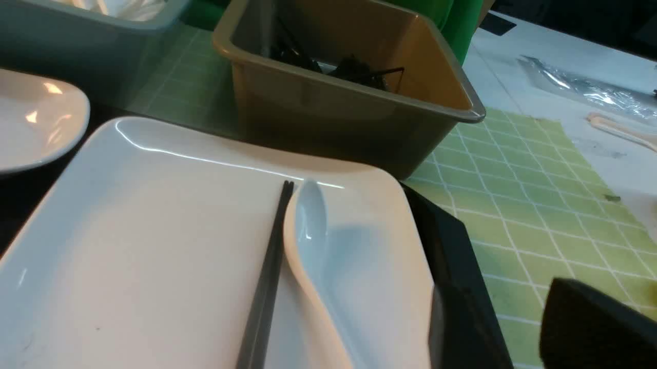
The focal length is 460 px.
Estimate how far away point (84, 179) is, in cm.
31.3
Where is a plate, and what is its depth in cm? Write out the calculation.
Position in the image: (154, 245)
Edges: (12, 242), (421, 242)
Span in the image = 421 - 12 = 409 px
Real span ≈ 25.1 cm
Distance = focal length * real span / span in the image = 460 * 25.1 / 409 = 28.2 cm
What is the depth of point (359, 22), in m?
0.584
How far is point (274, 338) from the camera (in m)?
0.264
